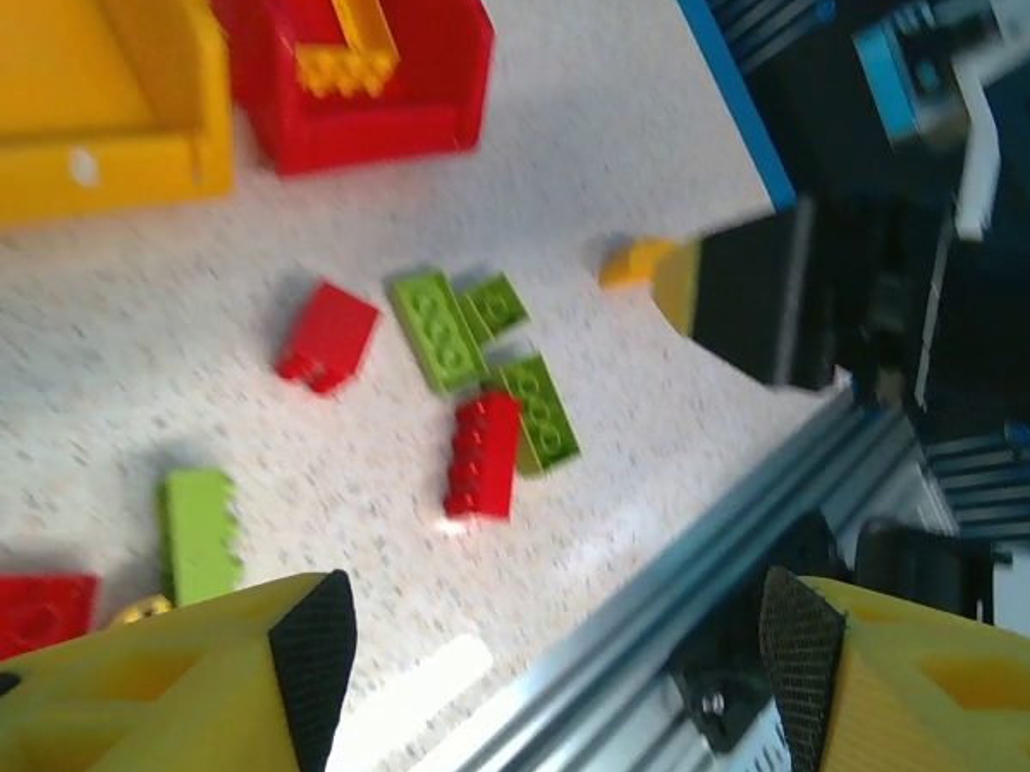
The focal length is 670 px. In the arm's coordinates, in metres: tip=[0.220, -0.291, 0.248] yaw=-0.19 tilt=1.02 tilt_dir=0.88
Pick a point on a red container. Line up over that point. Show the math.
Red container: pixel (430, 107)
Spot straight below the gripper: (200, 616)
Gap right in the picture ~ 0.056 m
Gap up in the picture ~ 0.254 m
Picture right, in the arm's axes = (cos(yaw), sin(yaw)) = (cos(-0.19), sin(-0.19)) = (0.982, -0.189)
Picture up, in the arm's axes = (-sin(yaw), cos(yaw)) = (0.189, 0.982)
Move = gap right * picture right + gap up * picture up = 0.056 * (0.982, -0.189) + 0.254 * (0.189, 0.982) = (0.103, 0.239) m
Target = tip + move = (0.220, -0.291) + (0.103, 0.239) = (0.323, -0.052) m
Distance to move = sqrt(0.103**2 + 0.239**2) = 0.260 m
Already lined up (within 0.02 m)? 0.260 >= 0.02, so no
